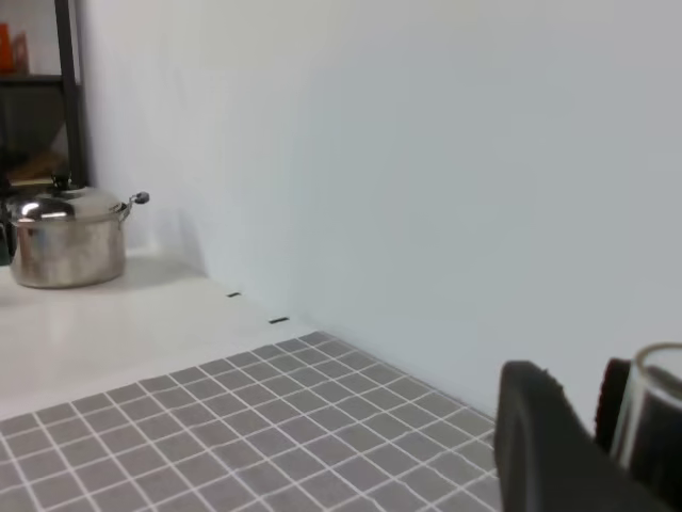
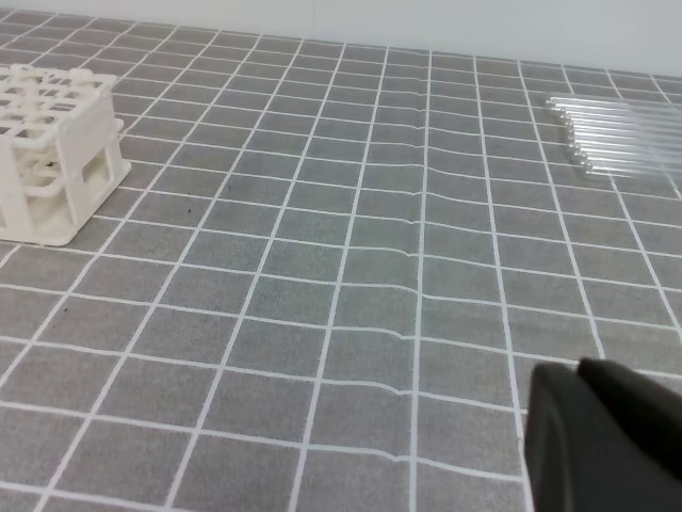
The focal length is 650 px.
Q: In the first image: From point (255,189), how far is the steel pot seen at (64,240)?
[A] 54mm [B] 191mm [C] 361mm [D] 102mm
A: C
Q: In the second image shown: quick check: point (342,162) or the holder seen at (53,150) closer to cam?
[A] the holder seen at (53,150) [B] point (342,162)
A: A
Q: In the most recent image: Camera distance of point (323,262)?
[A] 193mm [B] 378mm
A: B
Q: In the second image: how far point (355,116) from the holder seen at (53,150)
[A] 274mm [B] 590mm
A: A
